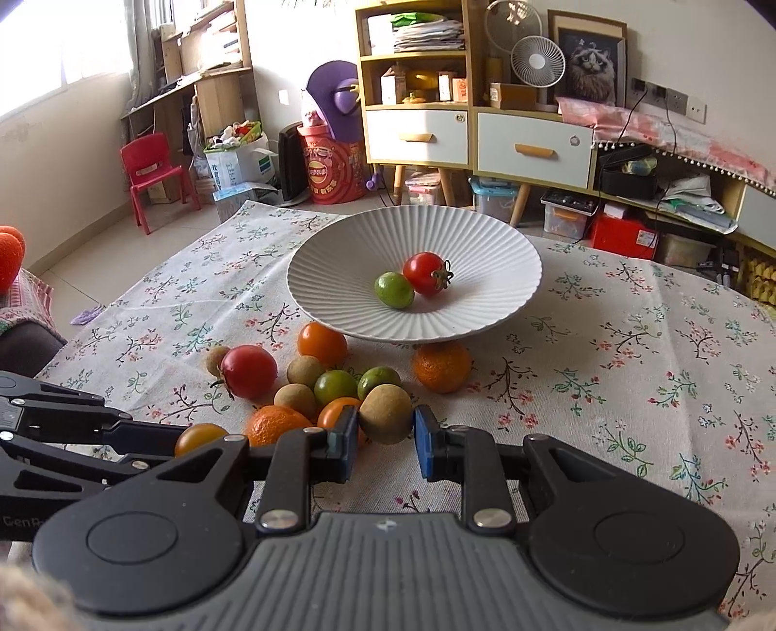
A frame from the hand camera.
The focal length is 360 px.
[request] With the floral cloth at [645, 364] as the goal, is the required motion of the white ribbed plate at [335, 268] to the left or to the right in the image?
[reply] Right.
[request] Judging by depth from the camera, is the white fan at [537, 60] closer or farther than the floral cloth at [645, 364]?
[reply] Farther.
[request] The white ribbed plate at [335, 268] stays where it is. Does the floral cloth at [645, 364] need to move up or down in the image to get there?
[reply] Up.
[request] To reach the white ribbed plate at [335, 268], which way would the white fan need to slide across the image, right or left?
[reply] Left.
